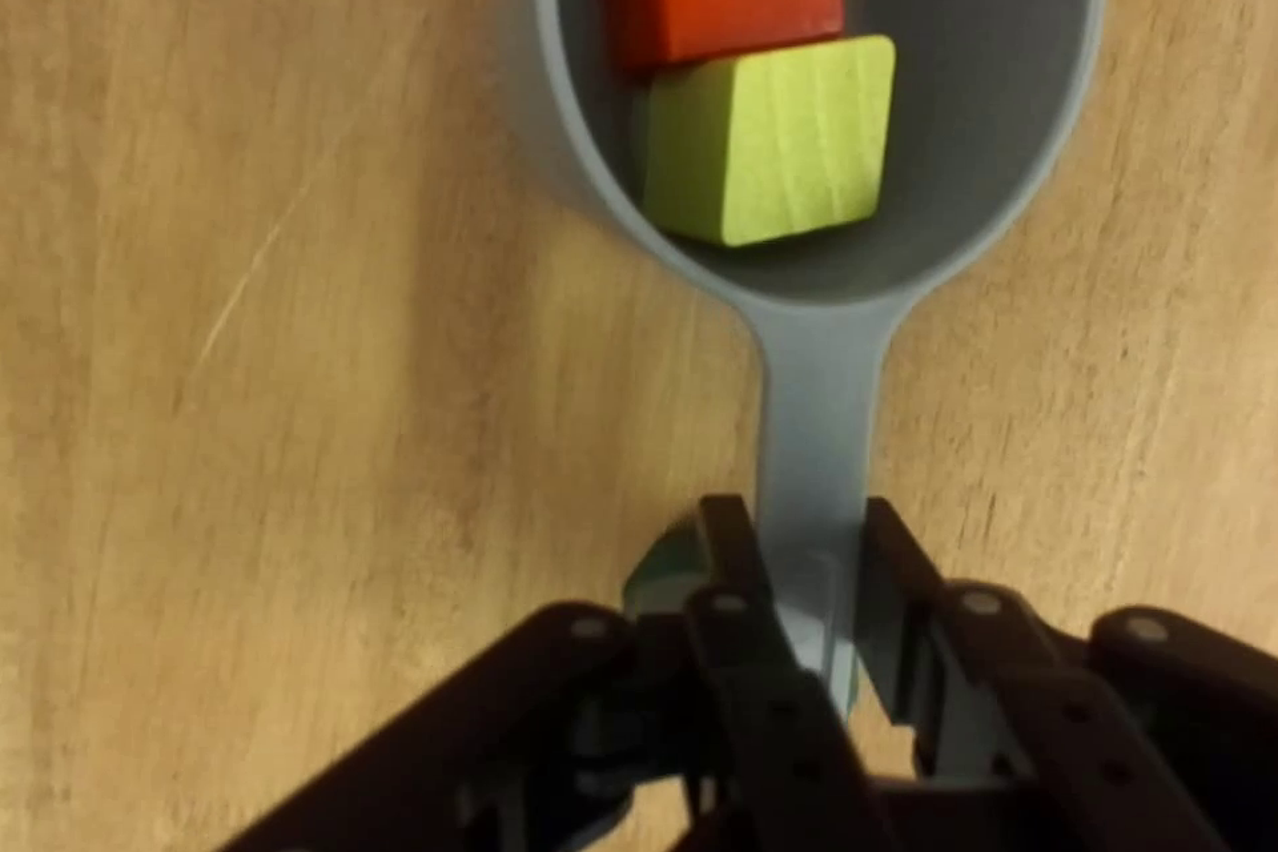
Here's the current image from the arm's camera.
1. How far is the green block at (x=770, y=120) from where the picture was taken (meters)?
around 0.156 meters
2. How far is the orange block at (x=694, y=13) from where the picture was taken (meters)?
around 0.156 meters
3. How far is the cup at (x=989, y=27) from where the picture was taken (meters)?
around 0.162 meters
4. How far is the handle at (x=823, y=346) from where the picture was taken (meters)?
around 0.148 meters
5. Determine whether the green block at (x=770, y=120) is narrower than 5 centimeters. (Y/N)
Y
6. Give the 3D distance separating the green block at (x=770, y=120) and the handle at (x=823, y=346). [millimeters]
around 39 millimeters
